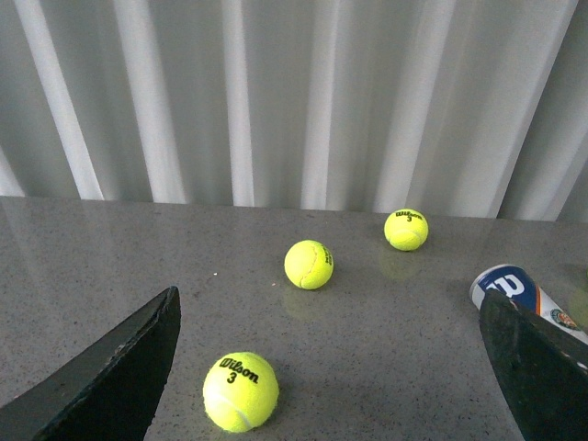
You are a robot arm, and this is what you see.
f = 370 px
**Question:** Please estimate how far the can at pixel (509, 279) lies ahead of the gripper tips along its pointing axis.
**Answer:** 24.3 cm or so.

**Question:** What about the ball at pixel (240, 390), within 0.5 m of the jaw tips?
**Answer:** Yes

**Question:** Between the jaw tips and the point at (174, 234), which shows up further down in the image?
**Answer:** In the image, the jaw tips appear further down.

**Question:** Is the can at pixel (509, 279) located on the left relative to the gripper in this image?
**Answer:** No

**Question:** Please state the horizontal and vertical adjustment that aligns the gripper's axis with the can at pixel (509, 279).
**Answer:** The alignment correction needed for the can at pixel (509, 279) in gripper coordinates is 23.2 cm to the right and 18.5 cm down.

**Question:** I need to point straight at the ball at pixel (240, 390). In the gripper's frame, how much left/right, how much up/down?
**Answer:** Shift 5.4 cm to the left and 20.9 cm down.

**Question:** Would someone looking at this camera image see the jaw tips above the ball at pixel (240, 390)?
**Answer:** Yes.

